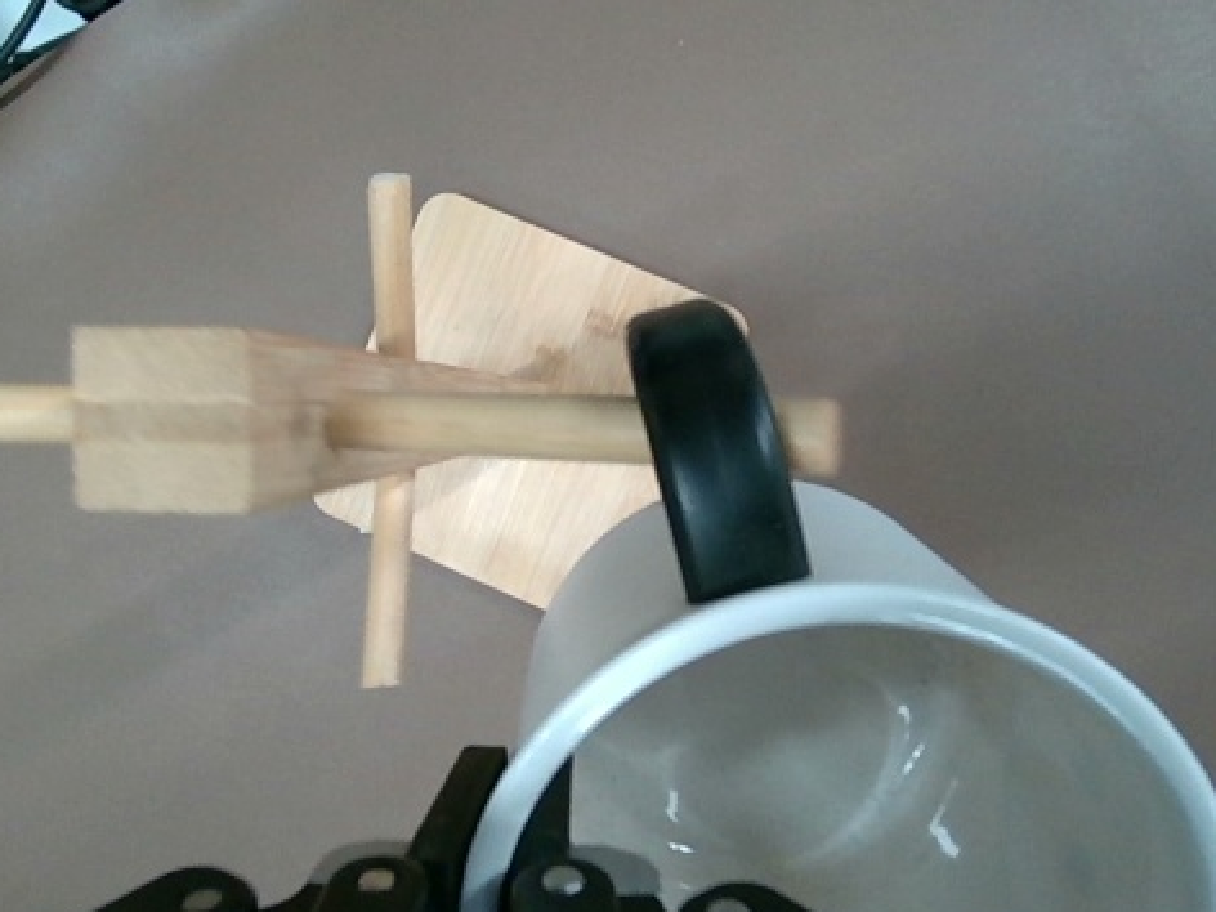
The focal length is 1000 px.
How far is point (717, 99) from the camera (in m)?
0.455
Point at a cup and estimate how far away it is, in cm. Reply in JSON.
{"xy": [843, 732], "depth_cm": 19.6}
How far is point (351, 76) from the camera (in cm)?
47.3
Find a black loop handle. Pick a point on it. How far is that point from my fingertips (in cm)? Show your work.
Where the fingertips would meet: pixel (504, 839), depth ≈ 16.4 cm
Black loop handle: pixel (709, 423), depth ≈ 11.5 cm
Forward = object depth - fingertip depth = 11.5 - 16.4 = -4.9 cm
Right of the fingertips ≈ 2.7 cm
Down from the fingertips ≈ -6.7 cm
Straight-line distance = sqrt(forward^2 + right^2 + down^2) = sqrt((-4.9)^2 + 2.7^2 + (-6.7)^2) = 8.7 cm
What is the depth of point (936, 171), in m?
0.447
